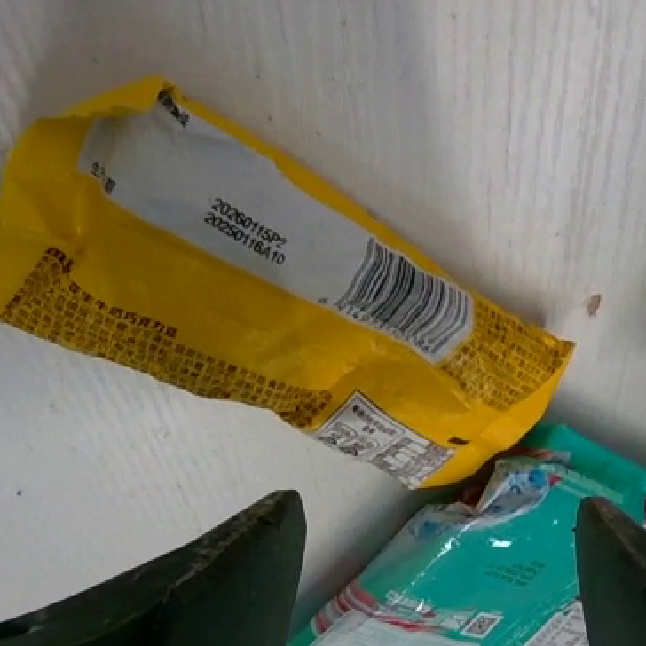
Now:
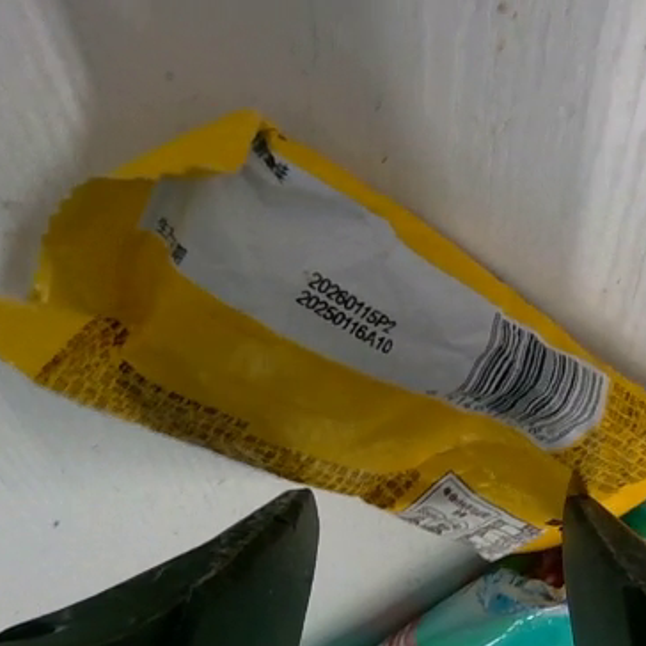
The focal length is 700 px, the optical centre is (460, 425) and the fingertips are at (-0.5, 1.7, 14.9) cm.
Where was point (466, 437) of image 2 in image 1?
[366, 357]
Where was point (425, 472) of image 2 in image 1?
[336, 394]
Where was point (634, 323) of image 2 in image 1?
[494, 251]
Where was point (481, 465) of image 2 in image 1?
[382, 382]
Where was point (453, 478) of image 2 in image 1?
[360, 396]
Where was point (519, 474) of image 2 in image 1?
[414, 388]
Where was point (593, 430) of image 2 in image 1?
[468, 339]
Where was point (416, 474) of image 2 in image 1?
[328, 396]
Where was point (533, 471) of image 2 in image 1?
[428, 386]
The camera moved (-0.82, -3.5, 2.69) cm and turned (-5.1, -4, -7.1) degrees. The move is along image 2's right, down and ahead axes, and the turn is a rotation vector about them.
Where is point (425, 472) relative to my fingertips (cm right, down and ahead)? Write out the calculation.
In image 1: (336, 394)
Lens distortion: small
Corrected for the turn = (336, 394) rotated by (5.1, 4, 7.1) degrees = (394, 320)
Shift in y = 320 - 472 = -152 px
Pixels from centre = 320 - 425 = -105 px
Depth = (focal length × move down - pixels from centre × move ahead) / shift = (700 × (-3.5) - (-105) × 2.69) / (-152) = (-2450 - (-282.45)) / (-152) = -2167.55 / (-152) = 14.3 cm
Right of the camera = (x - centre x) × depth / focal length = (425 - 460) × 14.3 / 700 = -0.7 cm
Down from the camera = (y - centre y) × depth / focal length = (472 - 425) × 14.3 / 700 = 1.0 cm
Offset = (right, down, depth) - fingertips = (-0.7, 1.0, 14.3) - (-0.5, 1.7, 14.9) = (-0.2, -0.7, -0.6) cm
Between the fingers? yes
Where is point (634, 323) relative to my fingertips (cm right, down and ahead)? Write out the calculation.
In image 1: (494, 251)
Lens distortion: small
Corrected for the turn = (494, 251) rotated by (5.1, 4, 7.1) degrees = (571, 191)
Shift in y = 191 - 323 = -132 px
Pixels from centre = 191 - 425 = -234 px
Depth = (focal length × move down - pixels from centre × move ahead) / shift = (700 × (-3.5) - (-234) × 2.69) / (-132) = (-2450 - (-629.46)) / (-132) = -1820.54 / (-132) = 13.8 cm
Right of the camera = (x - centre x) × depth / focal length = (634 - 460) × 13.8 / 700 = 3.4 cm
Down from the camera = (y - centre y) × depth / focal length = (323 - 425) × 13.8 / 700 = -2.0 cm
Offset = (right, down, depth) - fingertips = (3.4, -2.0, 13.8) - (-0.5, 1.7, 14.9) = (3.9, -3.7, -1.1) cm
Between the fingers? no
